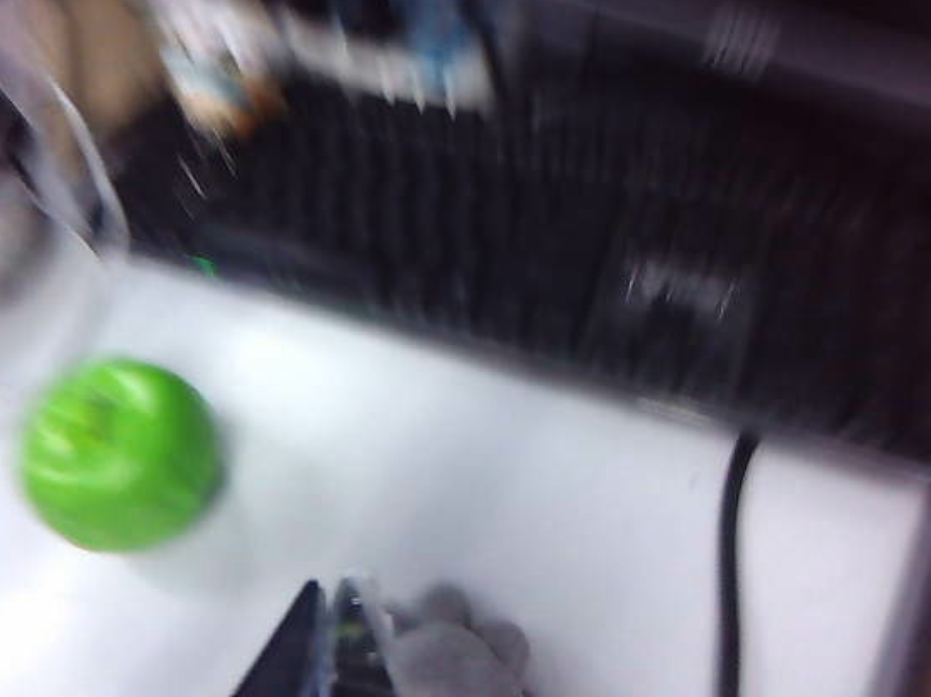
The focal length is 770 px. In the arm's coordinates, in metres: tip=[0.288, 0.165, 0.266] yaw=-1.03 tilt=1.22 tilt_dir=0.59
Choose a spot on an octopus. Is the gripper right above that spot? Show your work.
Octopus: at (452, 660)
Where the gripper would land: below the image
Error right in the image ~ 0.001 m
Error up in the image ~ 0.038 m
Image right, in the arm's axes = (cos(yaw), sin(yaw)) = (cos(-1.03), sin(-1.03)) = (0.515, -0.857)
Image up, in the arm's axes = (-sin(yaw), cos(yaw)) = (0.857, 0.515)
Move = error right * image right + error up * image up = 0.001 * (0.515, -0.857) + 0.038 * (0.857, 0.515) = (0.033, 0.019) m
New position = tip + move = (0.288, 0.165) + (0.033, 0.019) = (0.321, 0.184) m
Distance to move = sqrt(0.033**2 + 0.019**2) = 0.038 m
Lined up (within 0.02 m)? 0.038 >= 0.02, so no
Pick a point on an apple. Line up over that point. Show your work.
Apple: at (119, 454)
Where the gripper would land: below the image
Error right in the image ~ -0.128 m
Error up in the image ~ 0.107 m
Image right, in the arm's axes = (cos(yaw), sin(yaw)) = (cos(-1.03), sin(-1.03)) = (0.515, -0.857)
Image up, in the arm's axes = (-sin(yaw), cos(yaw)) = (0.857, 0.515)
Move = error right * image right + error up * image up = -0.128 * (0.515, -0.857) + 0.107 * (0.857, 0.515) = (0.026, 0.165) m
New position = tip + move = (0.288, 0.165) + (0.026, 0.165) = (0.314, 0.330) m
Distance to move = sqrt(0.026**2 + 0.165**2) = 0.167 m
Lined up before moving (within 0.02 m)? 0.167 >= 0.02, so no
